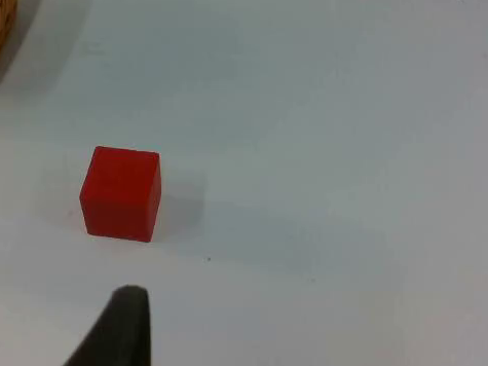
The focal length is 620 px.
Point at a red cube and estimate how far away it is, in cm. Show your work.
Position in the image: (121, 189)
Edge pixels: (115, 236), (126, 149)
Size in the image = √((126 - 115)² + (236 - 149)²) = 88 px
Physical size ≈ 6.5 cm
Depth = focal length × physical size / size in the image = 620 × 6.5 / 88 = 45.8 cm
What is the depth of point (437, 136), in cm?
52.3
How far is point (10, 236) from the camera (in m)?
0.465
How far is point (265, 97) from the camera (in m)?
0.558
